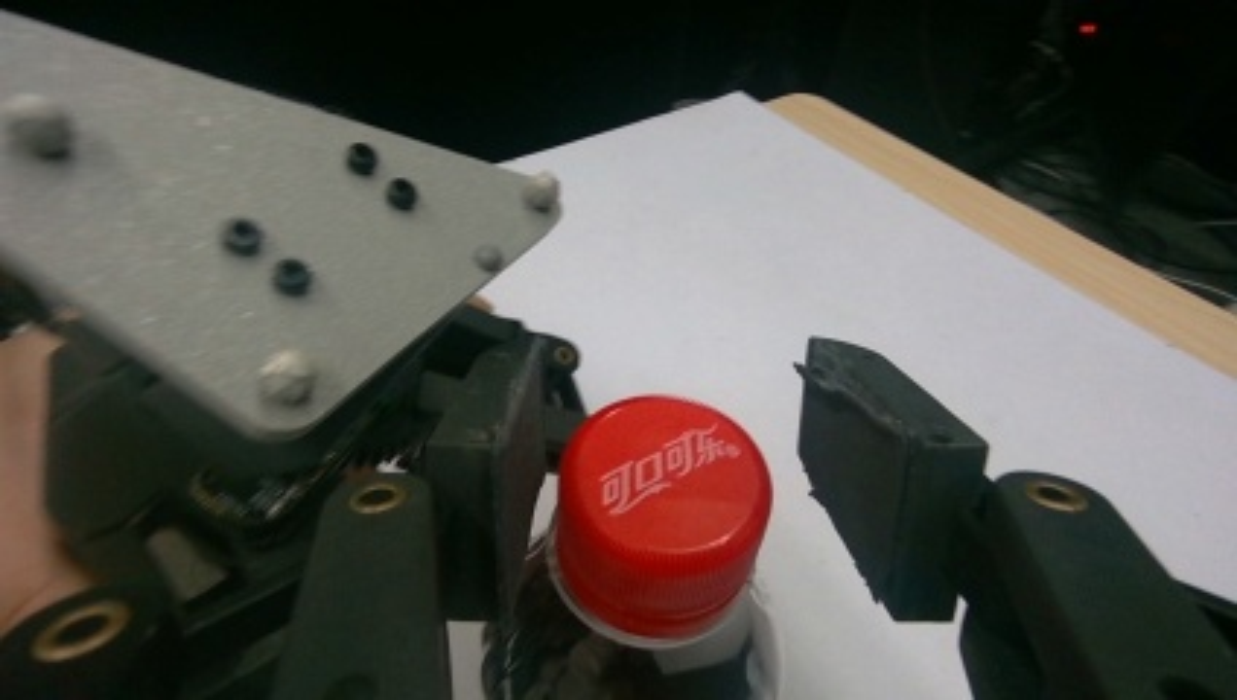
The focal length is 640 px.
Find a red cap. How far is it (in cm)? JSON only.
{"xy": [663, 497], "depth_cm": 8.9}
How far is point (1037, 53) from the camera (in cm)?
166.8
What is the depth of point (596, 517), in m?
0.09
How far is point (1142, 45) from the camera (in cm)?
143.9
